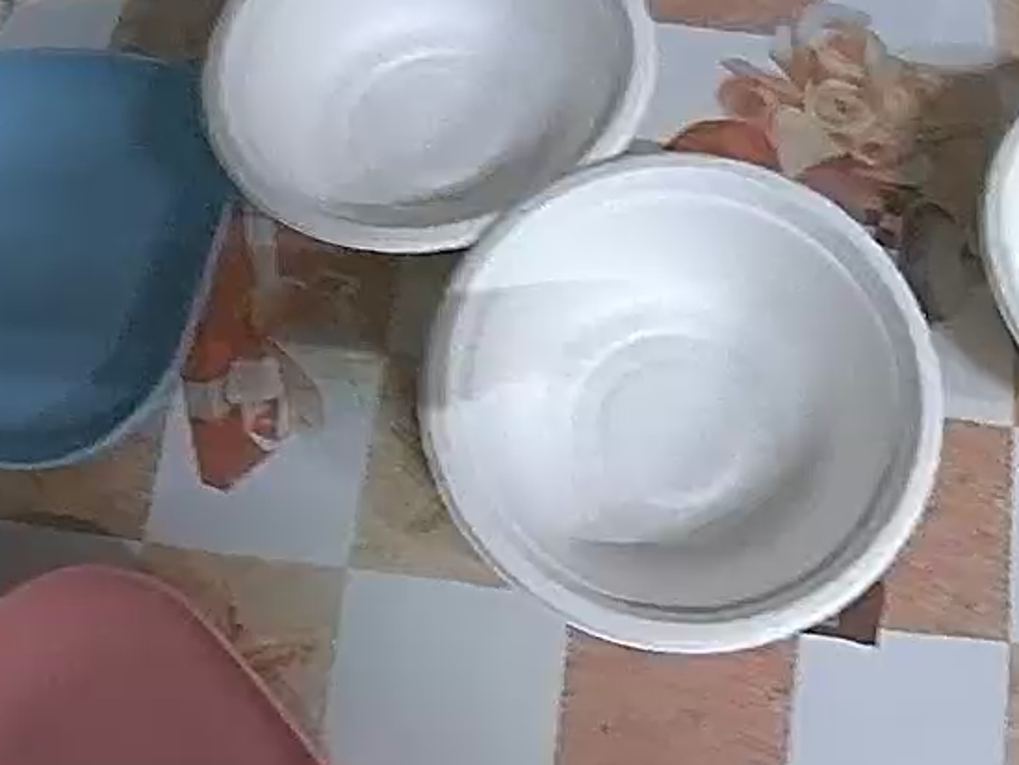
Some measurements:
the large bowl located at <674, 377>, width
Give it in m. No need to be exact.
0.13 m
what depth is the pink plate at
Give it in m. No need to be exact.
Around 0.29 m.
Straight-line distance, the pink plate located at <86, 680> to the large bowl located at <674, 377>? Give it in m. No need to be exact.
approx 0.19 m
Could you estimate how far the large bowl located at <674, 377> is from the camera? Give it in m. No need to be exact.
Maybe 0.33 m.
